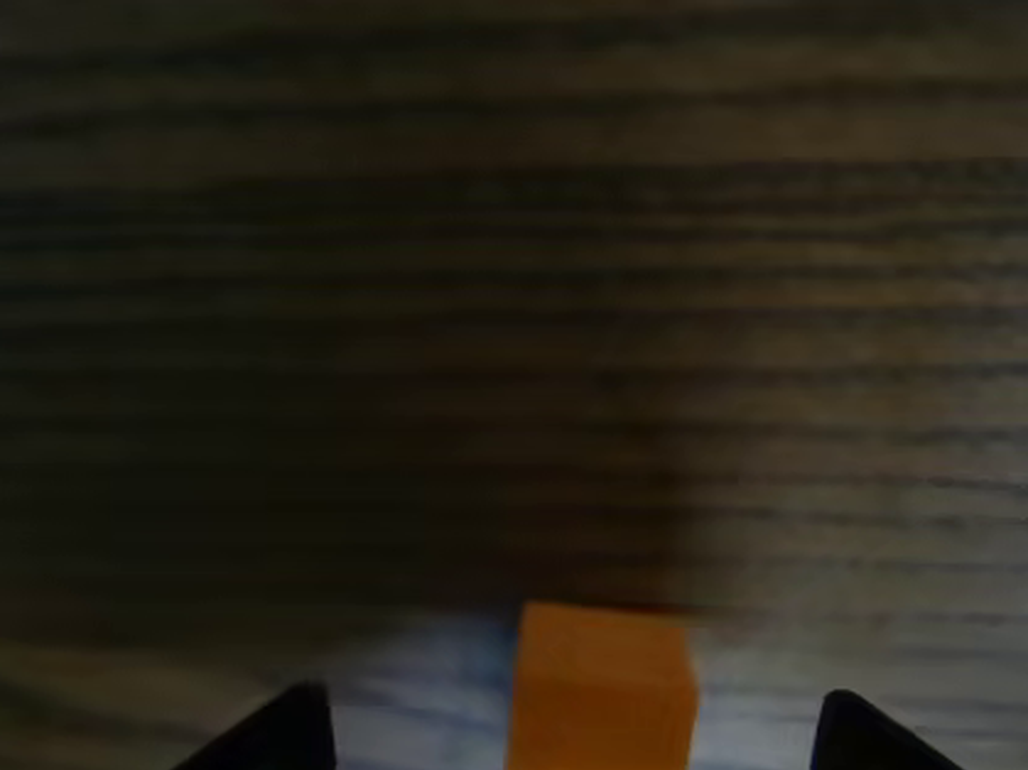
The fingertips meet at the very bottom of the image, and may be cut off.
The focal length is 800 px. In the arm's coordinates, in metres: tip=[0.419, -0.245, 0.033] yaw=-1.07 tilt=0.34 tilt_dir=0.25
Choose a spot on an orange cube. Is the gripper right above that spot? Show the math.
Orange cube: pixel (599, 739)
Spot straight below the gripper: (563, 694)
Error right in the picture: about 0.005 m
Error up in the picture: about -0.006 m
Picture right, in the arm's axes = (cos(yaw), sin(yaw)) = (cos(-1.07), sin(-1.07)) = (0.480, -0.877)
Picture up, in the arm's axes = (-sin(yaw), cos(yaw)) = (0.877, 0.480)
Move = error right * picture right + error up * picture up = 0.005 * (0.480, -0.877) + (-0.006) * (0.877, 0.480) = (-0.003, -0.007) m
New position = tip + move = (0.419, -0.245) + (-0.003, -0.007) = (0.416, -0.252) m
Length of the move = sqrt((-0.003)^2 + (-0.007)^2) = 0.008 m
Lined up (within 0.02 m)? 0.008 < 0.02, so yes
